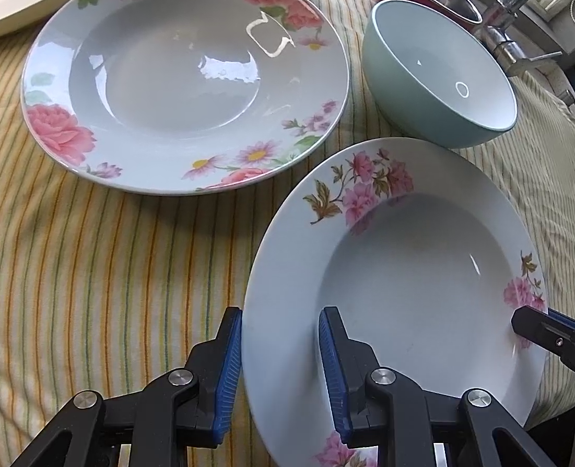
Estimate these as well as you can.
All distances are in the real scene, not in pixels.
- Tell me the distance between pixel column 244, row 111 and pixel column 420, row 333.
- 5.9 inches
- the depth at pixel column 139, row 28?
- 6.1 inches
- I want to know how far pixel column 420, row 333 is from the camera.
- 6.0 inches
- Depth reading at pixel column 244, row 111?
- 6.4 inches
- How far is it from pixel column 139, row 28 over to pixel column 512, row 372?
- 12.3 inches
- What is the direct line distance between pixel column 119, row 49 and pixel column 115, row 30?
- 0.6 inches
